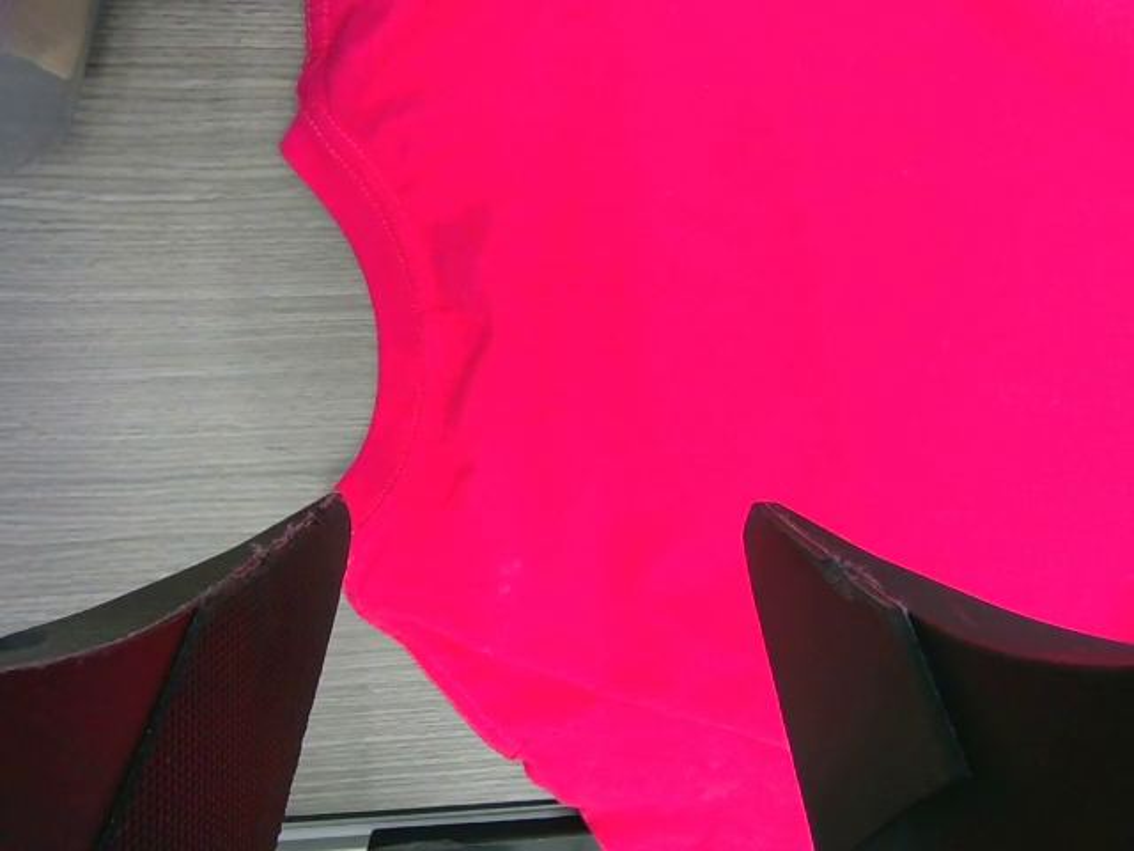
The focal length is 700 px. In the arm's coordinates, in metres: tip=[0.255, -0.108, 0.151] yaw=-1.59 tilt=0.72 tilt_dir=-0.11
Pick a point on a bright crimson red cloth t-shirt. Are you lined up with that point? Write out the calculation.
Bright crimson red cloth t-shirt: at (702, 257)
Where the gripper would land if lowered straight down: (527, 422)
Error right in the picture ~ 0.070 m
Error up in the picture ~ 0.065 m
Picture right, in the arm's axes = (cos(yaw), sin(yaw)) = (cos(-1.59), sin(-1.59)) = (-0.019, -1.000)
Picture up, in the arm's axes = (-sin(yaw), cos(yaw)) = (1.000, -0.019)
Move = error right * picture right + error up * picture up = 0.070 * (-0.019, -1.000) + 0.065 * (1.000, -0.019) = (0.064, -0.071) m
New position = tip + move = (0.255, -0.108) + (0.064, -0.071) = (0.319, -0.179) m
Distance to move = sqrt(0.064**2 + (-0.071)**2) = 0.096 m
Lined up (within 0.02 m)? 0.096 >= 0.02, so no
